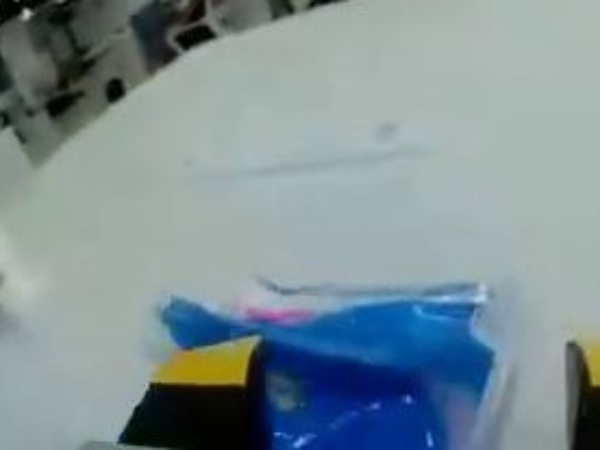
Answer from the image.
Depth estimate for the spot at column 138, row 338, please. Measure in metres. 0.251 metres
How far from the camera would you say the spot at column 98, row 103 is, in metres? 4.383 metres
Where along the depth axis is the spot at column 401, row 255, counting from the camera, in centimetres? 21.7 centimetres
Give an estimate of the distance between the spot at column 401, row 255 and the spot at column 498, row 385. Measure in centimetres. 8.8 centimetres
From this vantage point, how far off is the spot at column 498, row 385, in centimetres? 14.3 centimetres
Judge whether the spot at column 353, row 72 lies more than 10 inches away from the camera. Yes
